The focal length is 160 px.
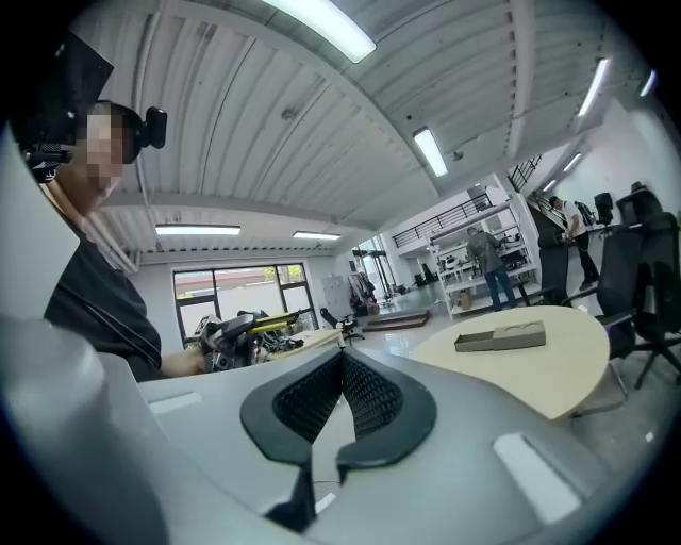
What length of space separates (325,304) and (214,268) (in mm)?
3123

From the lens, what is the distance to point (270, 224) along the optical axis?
3.01m

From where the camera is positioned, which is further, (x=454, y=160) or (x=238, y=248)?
(x=238, y=248)

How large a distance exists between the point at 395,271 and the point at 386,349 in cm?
347.0

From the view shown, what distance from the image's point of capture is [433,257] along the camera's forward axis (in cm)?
315.8

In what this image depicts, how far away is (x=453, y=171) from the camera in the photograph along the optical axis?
264.1 cm

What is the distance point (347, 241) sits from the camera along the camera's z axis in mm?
5264

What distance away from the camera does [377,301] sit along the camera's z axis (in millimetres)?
5562

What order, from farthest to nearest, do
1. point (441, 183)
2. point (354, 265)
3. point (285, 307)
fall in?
point (354, 265), point (285, 307), point (441, 183)

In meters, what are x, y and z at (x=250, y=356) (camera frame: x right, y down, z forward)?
(-0.197, 0.185, 0.300)

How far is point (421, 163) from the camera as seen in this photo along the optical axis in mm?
2081

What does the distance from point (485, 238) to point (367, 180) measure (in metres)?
2.27

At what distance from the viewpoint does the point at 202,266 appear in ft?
10.21

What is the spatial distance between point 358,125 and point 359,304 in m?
5.05

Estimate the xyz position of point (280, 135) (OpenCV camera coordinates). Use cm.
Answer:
(-63.6, -142.2, 132.9)

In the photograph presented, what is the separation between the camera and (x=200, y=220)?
2.09 metres

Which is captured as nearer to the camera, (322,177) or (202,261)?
(322,177)

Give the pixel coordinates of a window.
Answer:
(230, 294)
